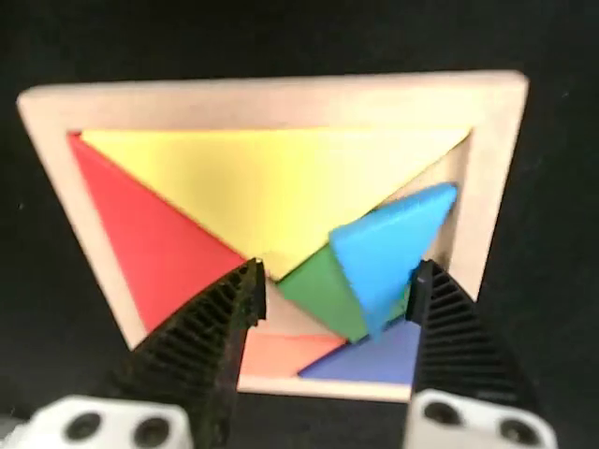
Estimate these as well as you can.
From the camera's viewpoint, the farther of the spot at pixel 121,424 and the spot at pixel 458,123 is the spot at pixel 458,123.
Relative to the camera, the spot at pixel 474,233 sits at a depth of 115 mm.
The spot at pixel 468,214 and the spot at pixel 556,413 differ in depth, and the closer of them is the spot at pixel 468,214.
The distance of the spot at pixel 458,123 from the spot at pixel 121,424 is about 92 mm.
